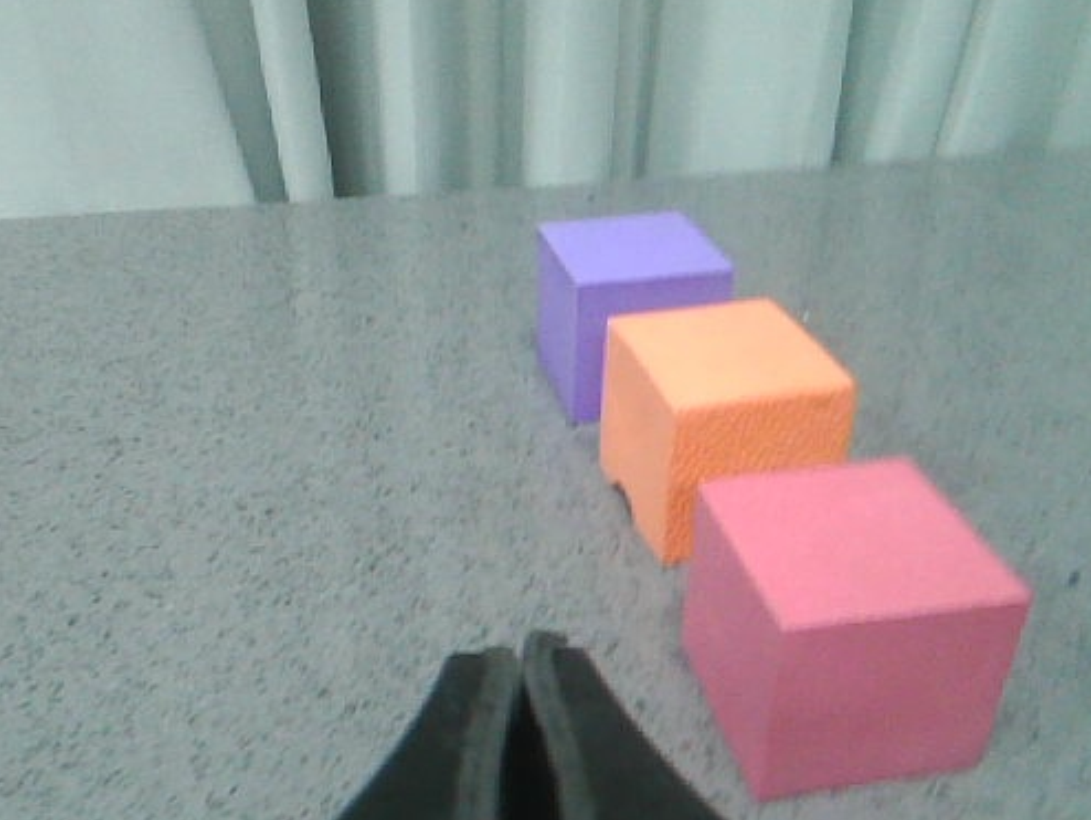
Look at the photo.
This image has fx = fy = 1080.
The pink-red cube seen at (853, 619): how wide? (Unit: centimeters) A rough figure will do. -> 9 cm.
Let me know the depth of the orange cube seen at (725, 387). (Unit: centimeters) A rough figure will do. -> 32 cm.
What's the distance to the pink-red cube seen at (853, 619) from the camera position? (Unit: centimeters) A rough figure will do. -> 24 cm.
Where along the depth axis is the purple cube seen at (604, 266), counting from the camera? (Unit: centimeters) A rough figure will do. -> 40 cm.
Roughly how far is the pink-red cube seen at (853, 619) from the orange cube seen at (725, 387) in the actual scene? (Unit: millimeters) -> 102 mm.
